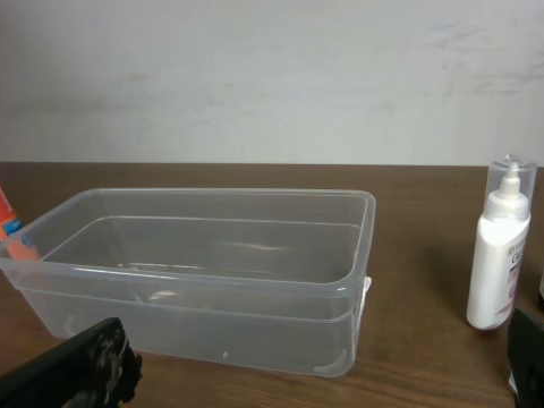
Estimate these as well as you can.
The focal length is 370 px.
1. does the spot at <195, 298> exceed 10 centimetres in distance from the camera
Yep
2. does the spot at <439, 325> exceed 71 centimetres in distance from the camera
Nope
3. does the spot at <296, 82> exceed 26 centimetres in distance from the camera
Yep
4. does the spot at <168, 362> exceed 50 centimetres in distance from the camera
Nope
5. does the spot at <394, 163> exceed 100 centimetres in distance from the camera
Nope
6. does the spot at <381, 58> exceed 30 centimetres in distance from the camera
Yep
